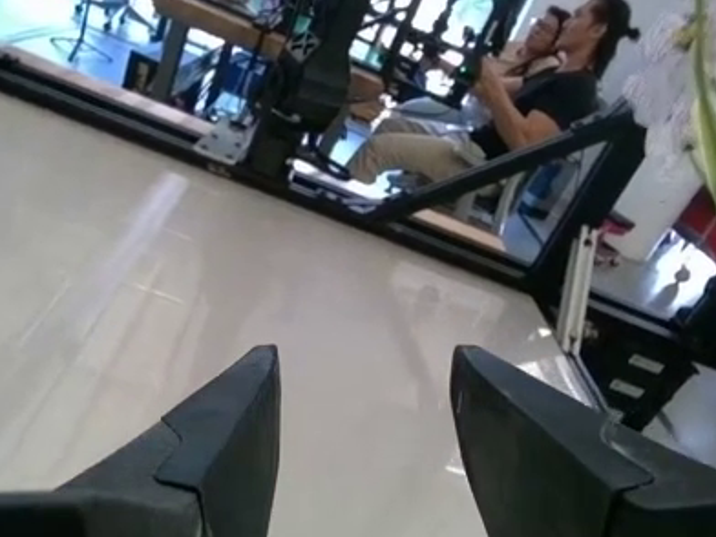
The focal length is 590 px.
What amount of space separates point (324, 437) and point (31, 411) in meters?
0.170

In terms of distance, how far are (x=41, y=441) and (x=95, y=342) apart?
0.274 feet

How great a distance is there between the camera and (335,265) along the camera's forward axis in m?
0.592

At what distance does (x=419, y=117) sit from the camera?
2487mm

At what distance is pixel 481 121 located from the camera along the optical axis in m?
2.426

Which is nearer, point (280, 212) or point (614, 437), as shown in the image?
point (614, 437)

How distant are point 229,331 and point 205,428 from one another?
0.360 m

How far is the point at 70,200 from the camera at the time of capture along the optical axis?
484 mm

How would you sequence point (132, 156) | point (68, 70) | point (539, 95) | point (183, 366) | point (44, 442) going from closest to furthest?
1. point (44, 442)
2. point (183, 366)
3. point (132, 156)
4. point (68, 70)
5. point (539, 95)

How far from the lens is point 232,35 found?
185.6 cm

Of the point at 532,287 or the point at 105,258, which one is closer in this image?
the point at 105,258

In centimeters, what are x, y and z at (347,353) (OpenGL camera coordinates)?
(-0.9, -6.6, -46.4)

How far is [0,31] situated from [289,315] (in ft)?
12.355

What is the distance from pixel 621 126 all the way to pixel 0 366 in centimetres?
61.9

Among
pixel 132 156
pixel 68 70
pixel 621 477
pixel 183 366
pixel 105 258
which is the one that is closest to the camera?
pixel 621 477

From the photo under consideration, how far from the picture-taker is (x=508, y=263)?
760 millimetres

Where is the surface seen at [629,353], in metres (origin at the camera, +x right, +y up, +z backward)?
(0.347, -0.110, -0.787)

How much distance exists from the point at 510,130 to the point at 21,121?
1986 millimetres

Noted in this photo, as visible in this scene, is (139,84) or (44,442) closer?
(44,442)

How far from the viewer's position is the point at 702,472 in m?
0.064

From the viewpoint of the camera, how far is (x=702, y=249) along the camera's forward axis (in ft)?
14.293

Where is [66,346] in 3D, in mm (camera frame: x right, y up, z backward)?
(-175, -46, -340)

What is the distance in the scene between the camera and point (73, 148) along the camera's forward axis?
0.568 m
